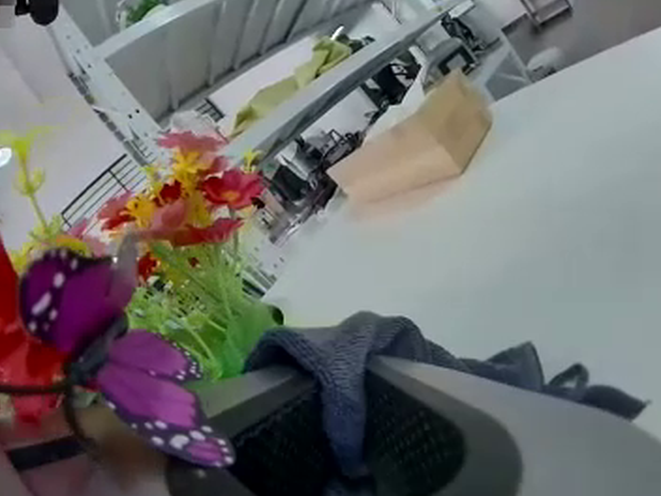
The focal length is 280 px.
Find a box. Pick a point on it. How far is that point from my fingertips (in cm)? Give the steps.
Where the fingertips would meet: at (333, 351), depth ~ 10.7 cm
Box: at (430, 145), depth ~ 28.6 cm
Forward = object depth - fingertip depth = 28.6 - 10.7 = 17.9 cm
Right of the fingertips ~ 9.1 cm
Down from the fingertips ~ -12.9 cm
Straight-line distance = sqrt(forward**2 + right**2 + down**2) = sqrt(17.9**2 + 9.1**2 + (-12.9)**2) = 23.9 cm
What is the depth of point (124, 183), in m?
5.202
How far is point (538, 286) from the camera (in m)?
0.139
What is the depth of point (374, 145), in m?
0.341
